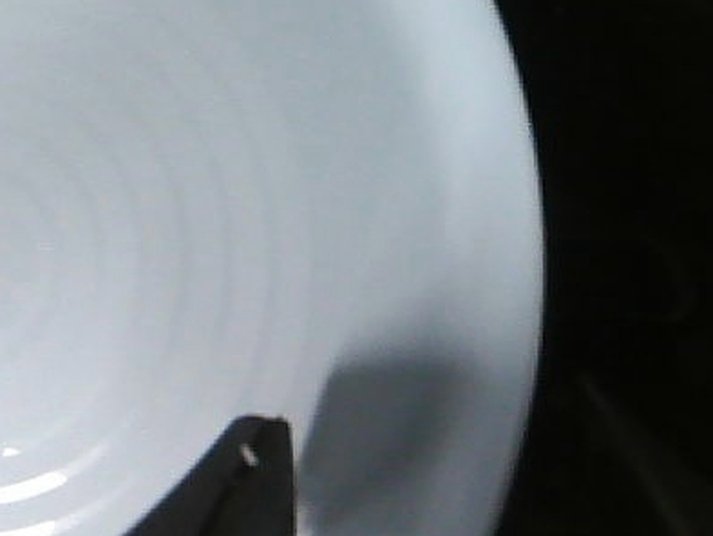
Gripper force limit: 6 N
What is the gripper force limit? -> The gripper force limit is 6 N.
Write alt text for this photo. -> Blurry close-up of a pale round dish with faint rings against a dark background.
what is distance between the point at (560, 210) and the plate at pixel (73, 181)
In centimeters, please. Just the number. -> 7.7
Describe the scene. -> A pale, round, dish-like object with faint concentric rings fills the left and middle of the view. A dark, pointed shape, probably part of the gripper, reaches in from the bottom edge and a shadow falls beside it. The area to the right is almost entirely black.
